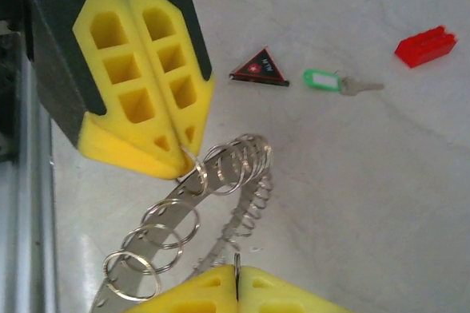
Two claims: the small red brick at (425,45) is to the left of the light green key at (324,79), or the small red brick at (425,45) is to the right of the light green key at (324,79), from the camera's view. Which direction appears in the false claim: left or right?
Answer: left
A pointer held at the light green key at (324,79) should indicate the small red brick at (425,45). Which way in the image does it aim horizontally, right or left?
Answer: right
